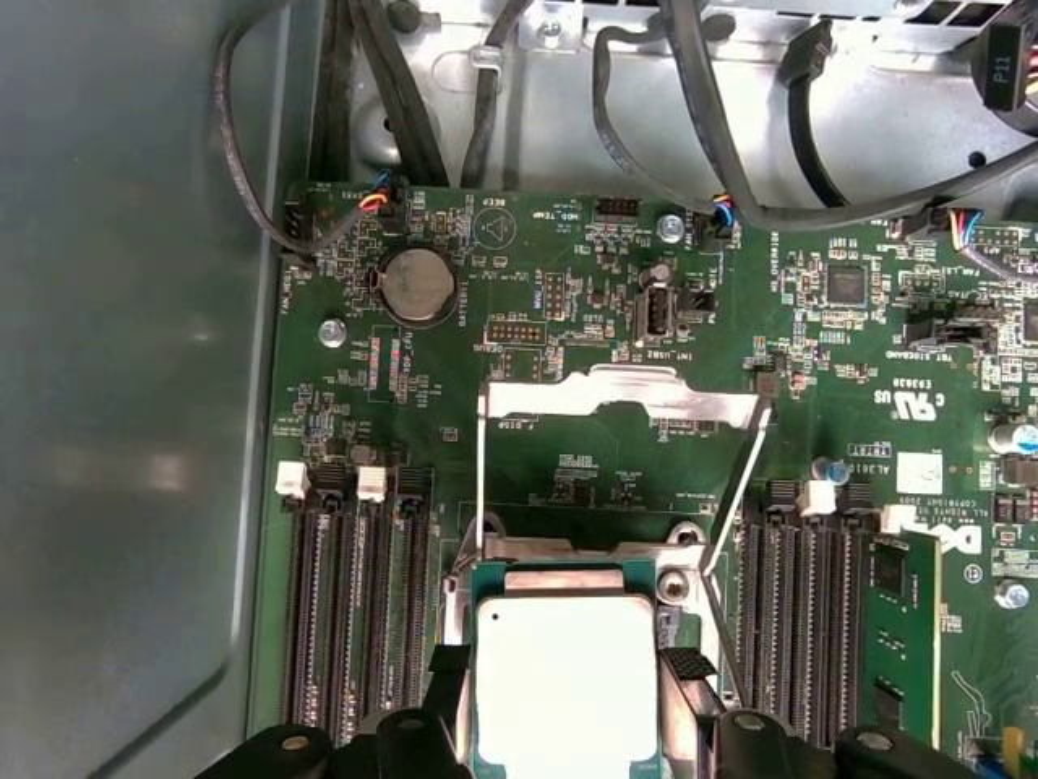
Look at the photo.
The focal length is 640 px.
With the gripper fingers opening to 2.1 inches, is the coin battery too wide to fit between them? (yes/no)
No.

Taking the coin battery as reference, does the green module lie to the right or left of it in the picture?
Right.

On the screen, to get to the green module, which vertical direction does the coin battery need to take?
Down.

